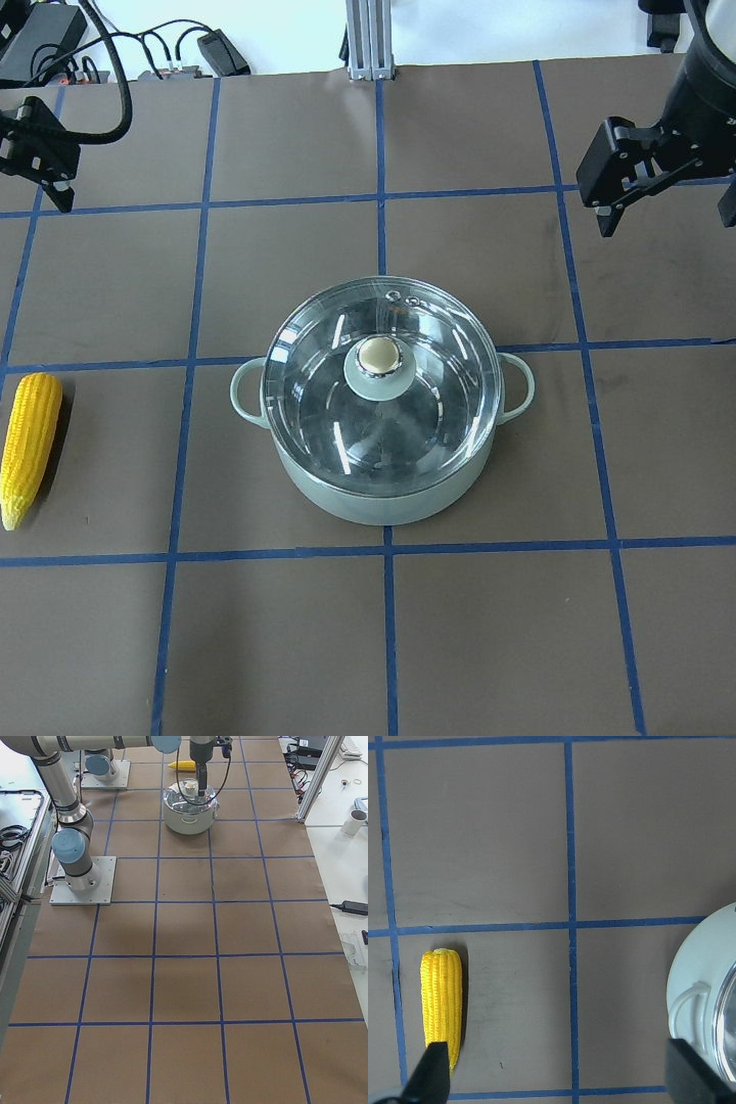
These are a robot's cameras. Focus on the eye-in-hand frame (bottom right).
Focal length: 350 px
Operator: How far to the side of the end effector does the corn seen at [442, 1001] lie?
Robot: Should be 115 mm to the left.
Operator: What forward advance puts the fingertips level with the corn seen at [442, 1001]?
Robot: Close to 270 mm.
